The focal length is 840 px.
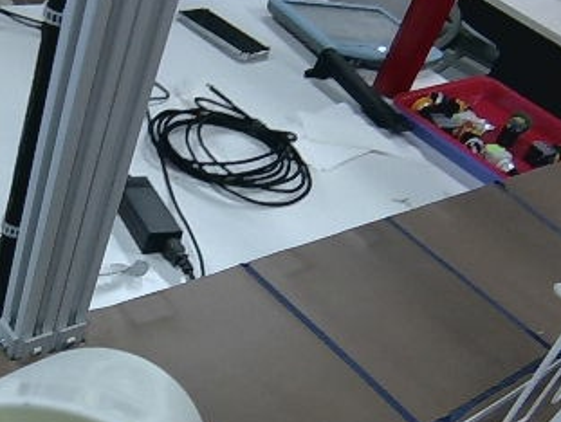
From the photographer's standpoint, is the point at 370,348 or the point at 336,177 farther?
the point at 336,177

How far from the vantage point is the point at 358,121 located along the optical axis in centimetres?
136.5

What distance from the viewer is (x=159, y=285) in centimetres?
87.2

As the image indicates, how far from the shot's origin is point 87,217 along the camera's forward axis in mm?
567

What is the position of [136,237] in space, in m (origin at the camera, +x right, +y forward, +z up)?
(-0.159, 0.916, -0.028)

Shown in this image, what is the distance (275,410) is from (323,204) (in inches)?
19.10

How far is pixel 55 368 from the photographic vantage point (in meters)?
0.194

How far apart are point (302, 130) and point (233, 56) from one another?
0.708 ft

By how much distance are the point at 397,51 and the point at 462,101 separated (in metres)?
0.139

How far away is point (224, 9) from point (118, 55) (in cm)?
109.6

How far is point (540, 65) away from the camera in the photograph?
2.313 metres

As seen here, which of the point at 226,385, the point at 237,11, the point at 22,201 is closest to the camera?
the point at 22,201

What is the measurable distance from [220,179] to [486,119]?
575 millimetres

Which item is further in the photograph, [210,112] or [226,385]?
[210,112]

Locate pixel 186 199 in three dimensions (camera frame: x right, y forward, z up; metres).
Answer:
(-0.115, 1.028, 0.015)

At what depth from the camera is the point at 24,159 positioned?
0.547 meters

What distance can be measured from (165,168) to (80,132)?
554mm

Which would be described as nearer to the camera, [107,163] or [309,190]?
[107,163]

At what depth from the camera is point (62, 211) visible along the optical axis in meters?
0.543

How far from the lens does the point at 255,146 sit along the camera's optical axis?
3.886 feet

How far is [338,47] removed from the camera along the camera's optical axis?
150.8 cm

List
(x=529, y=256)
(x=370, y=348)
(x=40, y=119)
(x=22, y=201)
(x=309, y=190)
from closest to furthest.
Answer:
(x=40, y=119) → (x=22, y=201) → (x=370, y=348) → (x=529, y=256) → (x=309, y=190)

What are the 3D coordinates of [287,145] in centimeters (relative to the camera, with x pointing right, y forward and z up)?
(0.9, 120.3, 9.2)
